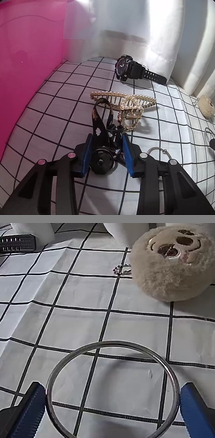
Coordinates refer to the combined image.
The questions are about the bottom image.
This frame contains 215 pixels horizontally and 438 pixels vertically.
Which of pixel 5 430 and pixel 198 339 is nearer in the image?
pixel 5 430

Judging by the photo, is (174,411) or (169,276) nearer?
(174,411)

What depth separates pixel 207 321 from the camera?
165 millimetres

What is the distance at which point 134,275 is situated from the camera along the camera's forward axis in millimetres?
170

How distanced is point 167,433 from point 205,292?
11.6cm

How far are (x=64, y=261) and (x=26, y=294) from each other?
0.052 metres

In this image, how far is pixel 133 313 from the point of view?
179 mm

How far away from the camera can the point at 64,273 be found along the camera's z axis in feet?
0.714

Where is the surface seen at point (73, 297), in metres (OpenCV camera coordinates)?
(-0.028, -0.028, 0.199)

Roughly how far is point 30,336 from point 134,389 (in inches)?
3.56

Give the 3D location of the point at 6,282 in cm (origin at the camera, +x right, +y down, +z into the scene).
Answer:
(-10.5, -4.9, 22.7)

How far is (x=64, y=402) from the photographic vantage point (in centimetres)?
14.5

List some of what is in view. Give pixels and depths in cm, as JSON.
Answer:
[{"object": "beige plush ball", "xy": [174, 265], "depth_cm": 14.7}]

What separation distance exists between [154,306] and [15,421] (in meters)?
0.133

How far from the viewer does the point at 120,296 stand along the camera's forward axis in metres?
0.192

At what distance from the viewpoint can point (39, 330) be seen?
0.597 ft

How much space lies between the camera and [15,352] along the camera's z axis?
171mm

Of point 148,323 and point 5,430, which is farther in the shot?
point 148,323
